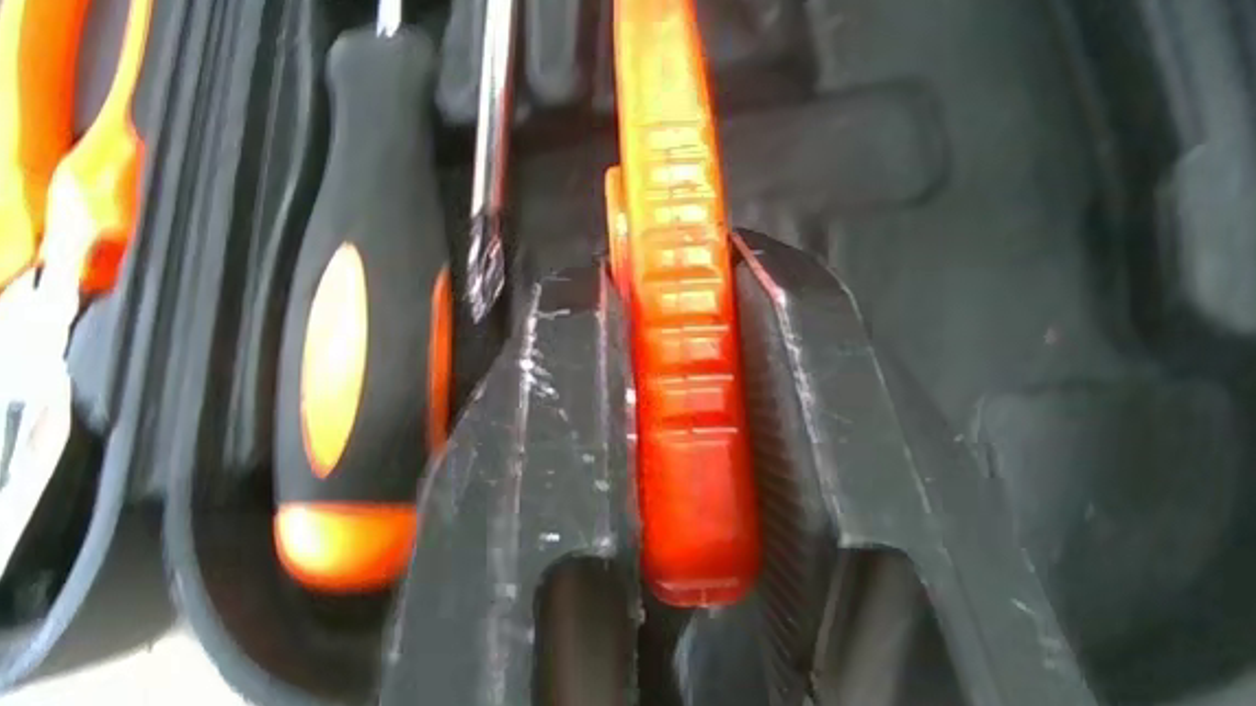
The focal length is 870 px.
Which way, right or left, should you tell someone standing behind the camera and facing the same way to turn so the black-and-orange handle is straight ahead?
left
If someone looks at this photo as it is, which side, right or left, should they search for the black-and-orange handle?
left
